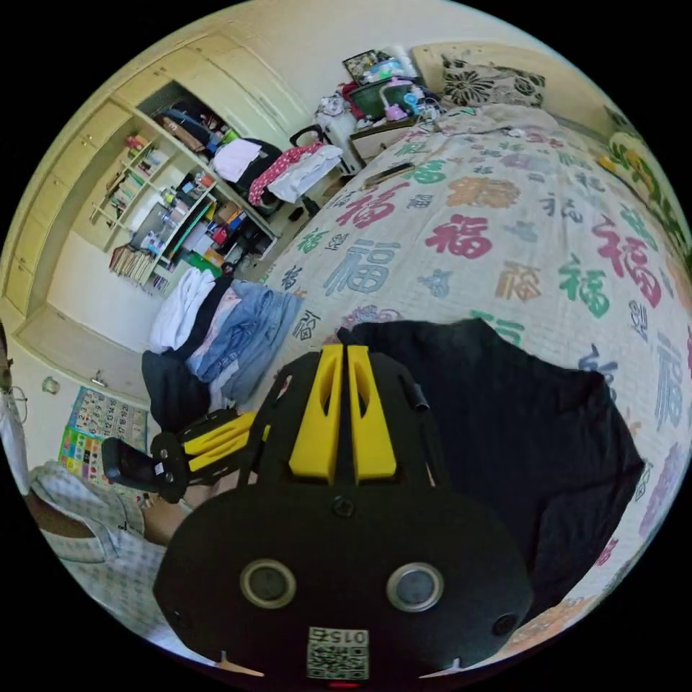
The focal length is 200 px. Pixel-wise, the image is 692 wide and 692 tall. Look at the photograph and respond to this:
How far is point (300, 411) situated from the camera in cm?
7.7

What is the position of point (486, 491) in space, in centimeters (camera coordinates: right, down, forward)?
(16.1, 15.6, 15.8)

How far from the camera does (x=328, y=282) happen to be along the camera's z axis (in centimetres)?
42.6

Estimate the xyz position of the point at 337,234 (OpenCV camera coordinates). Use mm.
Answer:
(-13, -313, 494)

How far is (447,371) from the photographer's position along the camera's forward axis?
233 mm

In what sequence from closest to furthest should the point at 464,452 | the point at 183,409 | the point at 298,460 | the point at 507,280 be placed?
1. the point at 298,460
2. the point at 464,452
3. the point at 507,280
4. the point at 183,409

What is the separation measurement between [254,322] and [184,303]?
0.152m

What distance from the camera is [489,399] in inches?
7.74

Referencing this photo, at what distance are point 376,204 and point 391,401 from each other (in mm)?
579

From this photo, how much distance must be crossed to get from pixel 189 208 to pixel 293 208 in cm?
106.3

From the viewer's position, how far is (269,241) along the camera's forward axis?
1783 millimetres

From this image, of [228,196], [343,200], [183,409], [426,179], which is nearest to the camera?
[183,409]

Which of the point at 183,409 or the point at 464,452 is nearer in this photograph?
the point at 464,452

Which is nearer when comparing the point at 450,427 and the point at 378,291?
the point at 450,427

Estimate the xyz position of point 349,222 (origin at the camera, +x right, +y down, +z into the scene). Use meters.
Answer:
(0.021, -0.354, 0.494)

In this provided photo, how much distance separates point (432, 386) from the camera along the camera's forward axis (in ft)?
0.783

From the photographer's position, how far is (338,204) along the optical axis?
1.931ft

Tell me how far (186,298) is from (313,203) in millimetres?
1254

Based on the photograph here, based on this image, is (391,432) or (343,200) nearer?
(391,432)

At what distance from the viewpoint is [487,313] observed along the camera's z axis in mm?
234

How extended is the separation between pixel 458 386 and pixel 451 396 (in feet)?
0.050

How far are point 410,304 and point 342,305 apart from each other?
13.0 centimetres

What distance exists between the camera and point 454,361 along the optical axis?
0.763 feet
